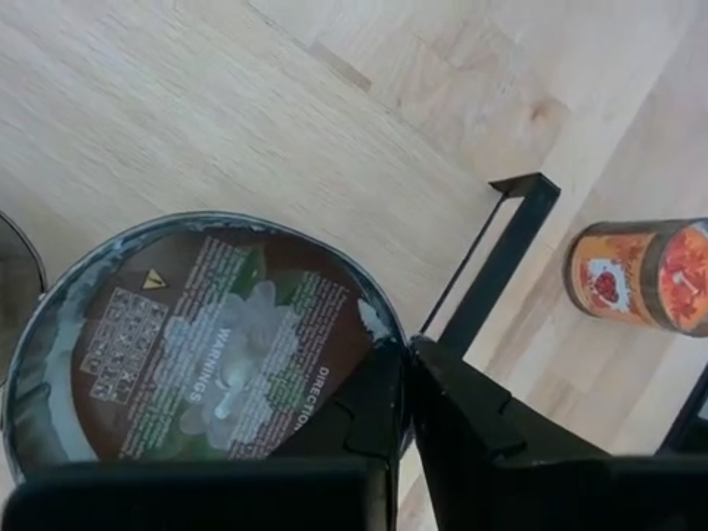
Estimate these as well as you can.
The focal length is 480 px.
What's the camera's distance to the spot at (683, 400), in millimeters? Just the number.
410
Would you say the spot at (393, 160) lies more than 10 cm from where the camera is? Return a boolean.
True
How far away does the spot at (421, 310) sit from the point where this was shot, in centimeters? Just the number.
19.5
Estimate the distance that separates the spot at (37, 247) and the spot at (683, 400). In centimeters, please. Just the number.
48.3
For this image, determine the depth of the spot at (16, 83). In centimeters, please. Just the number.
15.8
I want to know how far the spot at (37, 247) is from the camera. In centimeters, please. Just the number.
16.2
